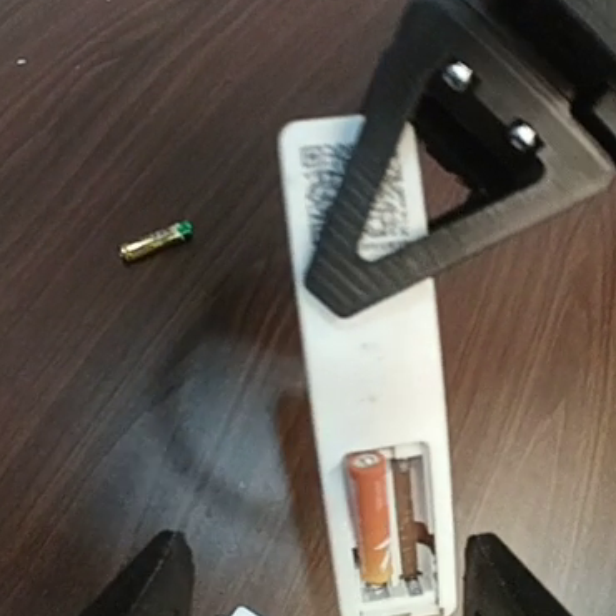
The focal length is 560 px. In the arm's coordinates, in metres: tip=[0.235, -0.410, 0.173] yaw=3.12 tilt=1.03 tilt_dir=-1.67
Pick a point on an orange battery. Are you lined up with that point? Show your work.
Orange battery: pixel (367, 466)
Spot straight below the gripper: (277, 589)
Gap right in the picture ≈ 0.014 m
Gap up in the picture ≈ 0.028 m
Picture right, in the arm's axes = (cos(yaw), sin(yaw)) = (cos(3.12), sin(3.12)) = (-1.000, 0.022)
Picture up, in the arm's axes = (-sin(yaw), cos(yaw)) = (-0.022, -1.000)
Move = gap right × picture right + gap up × picture up = 0.014 × (-1.000, 0.022) + 0.028 × (-0.022, -1.000) = (-0.015, -0.028) m
Goal = tip + move = (0.235, -0.410) + (-0.015, -0.028) = (0.220, -0.438) m
Length of the move = √((-0.015)² + (-0.028)²) = 0.032 m
Lined up (within 0.02 m)? 0.032 ≥ 0.02, so no
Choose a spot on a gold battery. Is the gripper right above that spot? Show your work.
Gold battery: pixel (178, 233)
Spot straight below the gripper: (277, 589)
Gap right in the picture ≈ -0.065 m
Gap up in the picture ≈ 0.184 m
Picture right, in the arm's axes = (cos(yaw), sin(yaw)) = (cos(3.12), sin(3.12)) = (-1.000, 0.022)
Picture up, in the arm's axes = (-sin(yaw), cos(yaw)) = (-0.022, -1.000)
Move = gap right × picture right + gap up × picture up = -0.065 × (-1.000, 0.022) + 0.184 × (-0.022, -1.000) = (0.061, -0.185) m
Goal = tip + move = (0.235, -0.410) + (0.061, -0.185) = (0.296, -0.595) m
Length of the move = √(0.061² + (-0.185)²) = 0.195 m
Lined up (within 0.02 m)? 0.195 ≥ 0.02, so no
